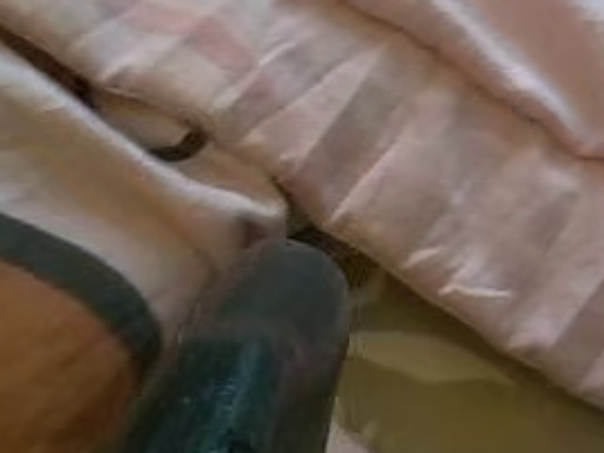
(1) checking depth order, pixel 318,294 or pixel 294,134 nearer the camera?
Solution: pixel 318,294
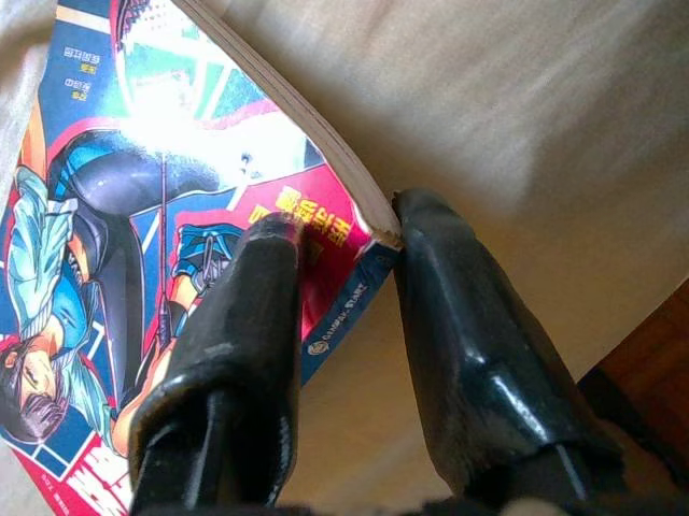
(2) checking depth order, pixel 430,159 or pixel 250,240 nearer the camera?
Solution: pixel 250,240
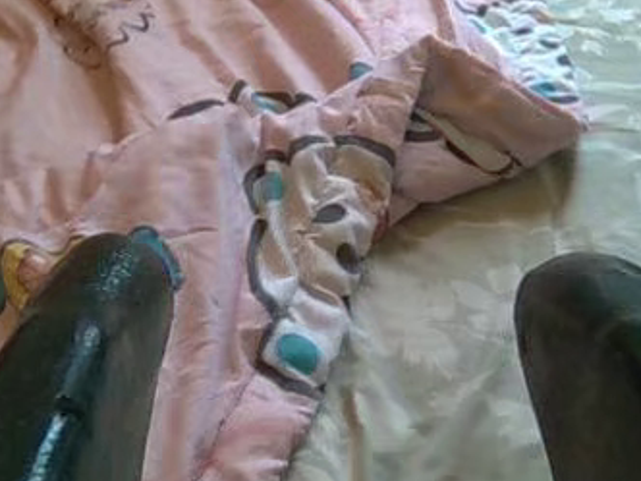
(3) checking depth order, pixel 605,383 or pixel 390,284 nearer the camera?
Solution: pixel 605,383
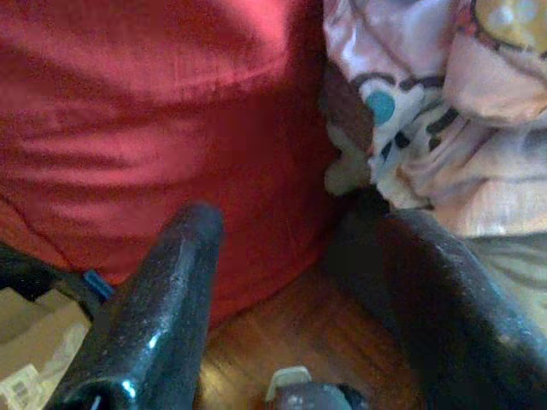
(4) checking depth order, pixel 103,34 or pixel 112,155 nearer the camera?
Solution: pixel 103,34
